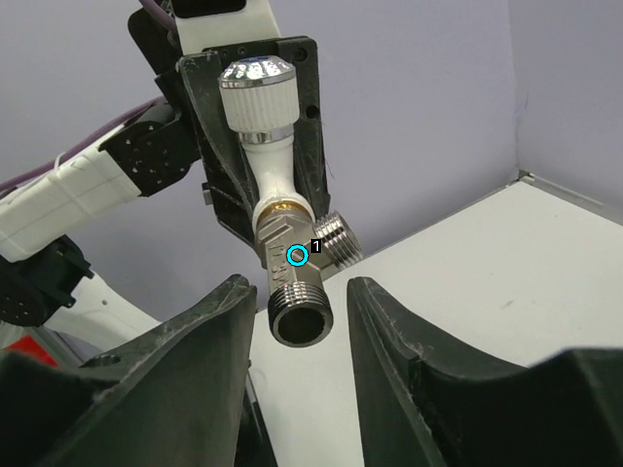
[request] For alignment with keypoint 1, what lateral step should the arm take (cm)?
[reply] left: 0.1 cm
